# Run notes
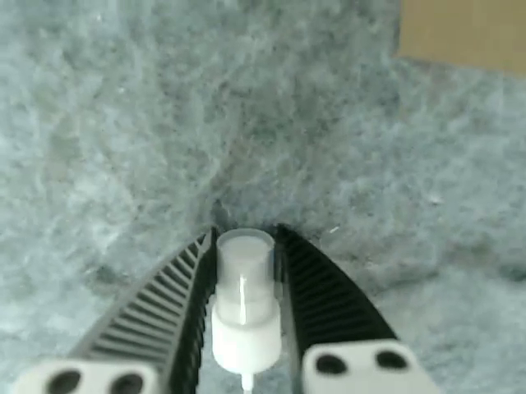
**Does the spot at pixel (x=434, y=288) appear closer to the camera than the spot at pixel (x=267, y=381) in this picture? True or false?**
true

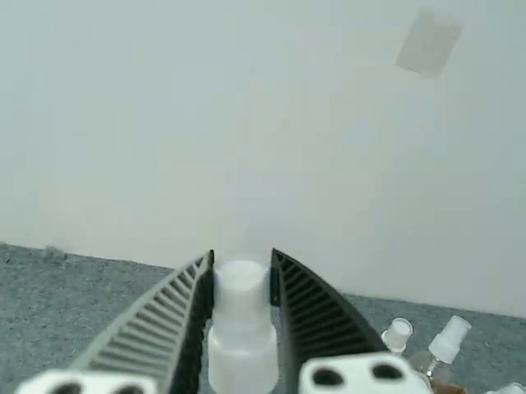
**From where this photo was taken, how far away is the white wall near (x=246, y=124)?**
44.8 centimeters

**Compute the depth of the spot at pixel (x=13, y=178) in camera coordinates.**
49.3 centimeters

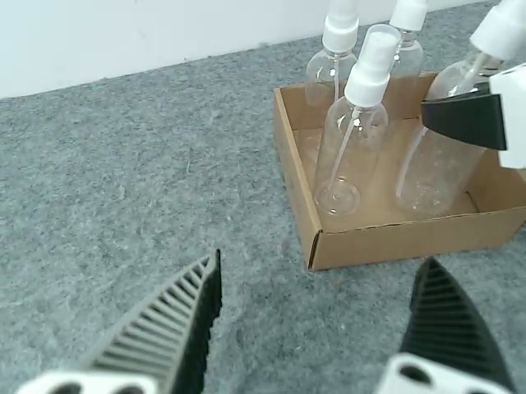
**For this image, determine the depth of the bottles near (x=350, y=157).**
28.0 centimeters

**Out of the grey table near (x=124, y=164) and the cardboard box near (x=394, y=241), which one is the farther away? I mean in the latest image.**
the grey table

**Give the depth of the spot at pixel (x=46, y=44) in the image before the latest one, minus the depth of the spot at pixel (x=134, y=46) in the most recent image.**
-7.4 centimeters

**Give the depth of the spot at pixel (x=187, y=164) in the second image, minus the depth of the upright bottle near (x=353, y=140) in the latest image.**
21.2 centimeters

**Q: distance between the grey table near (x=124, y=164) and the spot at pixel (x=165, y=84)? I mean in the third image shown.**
13.6 centimeters

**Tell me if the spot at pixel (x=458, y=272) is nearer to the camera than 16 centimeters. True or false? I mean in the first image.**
true

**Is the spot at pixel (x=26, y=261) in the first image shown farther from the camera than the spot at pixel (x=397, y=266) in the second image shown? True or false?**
false

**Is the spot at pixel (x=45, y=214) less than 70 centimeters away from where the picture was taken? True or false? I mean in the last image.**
true

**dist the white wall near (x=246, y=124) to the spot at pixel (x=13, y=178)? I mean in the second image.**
32.2 centimeters

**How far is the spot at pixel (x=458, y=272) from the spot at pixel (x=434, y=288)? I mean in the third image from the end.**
0.9 centimeters

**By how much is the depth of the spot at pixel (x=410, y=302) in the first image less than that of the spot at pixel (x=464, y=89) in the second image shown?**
30.8 centimeters

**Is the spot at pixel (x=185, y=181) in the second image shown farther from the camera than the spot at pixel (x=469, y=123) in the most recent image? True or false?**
true

